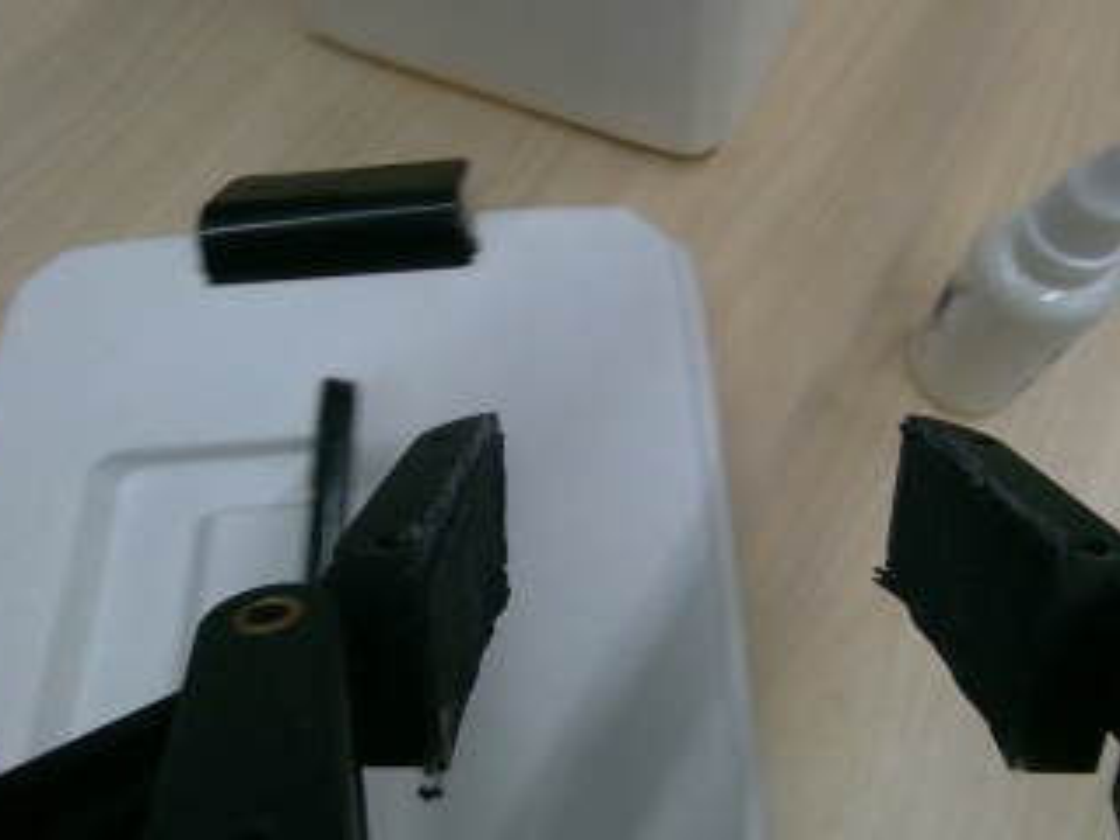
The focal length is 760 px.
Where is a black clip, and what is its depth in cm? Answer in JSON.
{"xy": [334, 218], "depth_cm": 18.6}
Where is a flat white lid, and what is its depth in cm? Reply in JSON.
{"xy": [243, 474], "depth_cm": 17.4}
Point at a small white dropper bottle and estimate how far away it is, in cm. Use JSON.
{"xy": [1048, 278], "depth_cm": 15.1}
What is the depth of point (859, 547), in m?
0.189
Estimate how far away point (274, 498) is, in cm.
17.3
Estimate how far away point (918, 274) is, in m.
0.218
